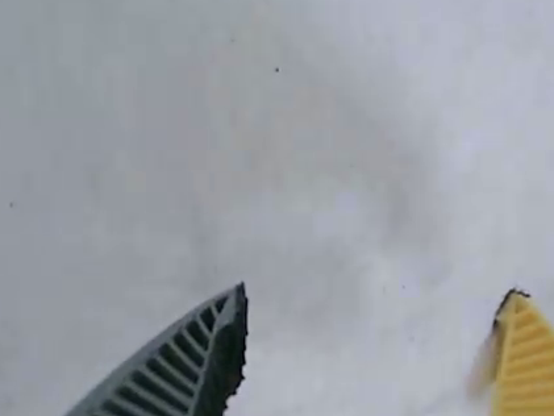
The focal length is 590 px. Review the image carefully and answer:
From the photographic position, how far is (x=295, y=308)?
0.139m

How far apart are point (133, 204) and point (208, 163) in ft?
0.062

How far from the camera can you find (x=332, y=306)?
0.459ft

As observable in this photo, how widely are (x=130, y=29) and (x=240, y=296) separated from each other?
63 millimetres

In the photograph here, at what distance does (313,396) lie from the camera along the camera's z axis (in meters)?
0.141

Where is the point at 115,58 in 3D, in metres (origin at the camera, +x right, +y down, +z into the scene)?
(-0.035, -0.033, 0.131)

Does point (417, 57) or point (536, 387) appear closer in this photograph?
point (536, 387)

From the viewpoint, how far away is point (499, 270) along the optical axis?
0.471 ft

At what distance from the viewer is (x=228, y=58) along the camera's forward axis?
5.26 inches

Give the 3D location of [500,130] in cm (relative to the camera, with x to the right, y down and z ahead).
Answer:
(5.3, -1.8, 14.1)

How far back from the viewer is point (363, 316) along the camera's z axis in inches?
5.55

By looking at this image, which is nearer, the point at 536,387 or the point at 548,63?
the point at 536,387

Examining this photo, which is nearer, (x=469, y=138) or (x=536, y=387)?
(x=536, y=387)

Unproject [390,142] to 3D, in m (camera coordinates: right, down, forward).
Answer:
(0.027, -0.015, 0.138)

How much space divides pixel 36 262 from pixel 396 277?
0.270 ft

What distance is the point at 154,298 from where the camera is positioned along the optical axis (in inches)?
5.34

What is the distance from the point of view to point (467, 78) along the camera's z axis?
13.9 cm

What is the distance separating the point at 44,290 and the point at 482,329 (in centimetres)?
10.3

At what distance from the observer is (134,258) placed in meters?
0.134

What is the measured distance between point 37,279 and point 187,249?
0.109ft

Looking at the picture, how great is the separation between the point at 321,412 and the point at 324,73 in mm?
80
